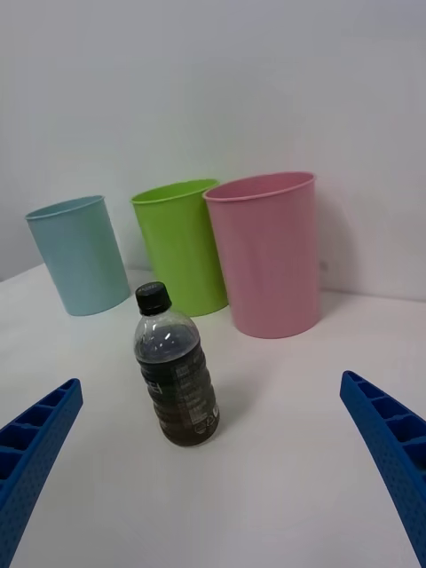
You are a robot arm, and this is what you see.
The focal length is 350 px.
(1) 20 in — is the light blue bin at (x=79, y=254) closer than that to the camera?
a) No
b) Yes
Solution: a
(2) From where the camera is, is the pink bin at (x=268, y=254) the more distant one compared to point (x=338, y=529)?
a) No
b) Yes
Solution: b
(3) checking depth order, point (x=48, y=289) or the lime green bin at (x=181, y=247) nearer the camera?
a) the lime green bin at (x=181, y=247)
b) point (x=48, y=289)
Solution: a
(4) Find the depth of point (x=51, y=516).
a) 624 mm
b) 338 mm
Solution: b
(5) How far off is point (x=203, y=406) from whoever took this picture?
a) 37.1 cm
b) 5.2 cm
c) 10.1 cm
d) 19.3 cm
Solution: a
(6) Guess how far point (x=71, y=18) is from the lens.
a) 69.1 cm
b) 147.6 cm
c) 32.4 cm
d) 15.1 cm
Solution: a
